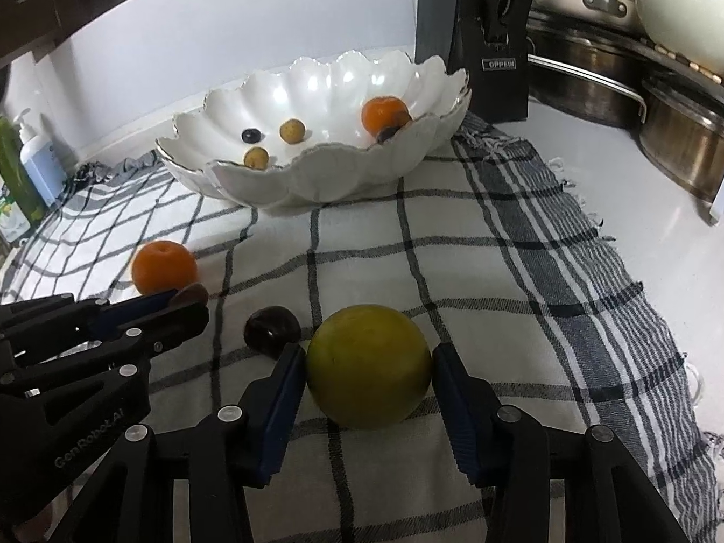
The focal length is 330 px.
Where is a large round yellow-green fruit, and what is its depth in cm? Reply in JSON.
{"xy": [368, 365], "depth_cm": 10.4}
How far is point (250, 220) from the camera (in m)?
0.248
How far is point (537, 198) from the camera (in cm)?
22.7
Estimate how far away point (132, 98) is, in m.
0.358
